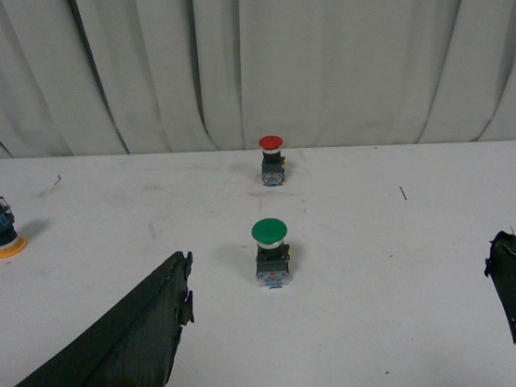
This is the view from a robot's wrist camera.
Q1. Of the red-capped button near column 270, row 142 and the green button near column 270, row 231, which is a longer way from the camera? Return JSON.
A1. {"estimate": "red-capped button"}

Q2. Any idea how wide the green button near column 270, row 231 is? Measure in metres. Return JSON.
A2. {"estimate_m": 0.036}

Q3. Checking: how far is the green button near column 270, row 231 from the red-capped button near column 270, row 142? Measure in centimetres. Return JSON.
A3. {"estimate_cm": 21.1}

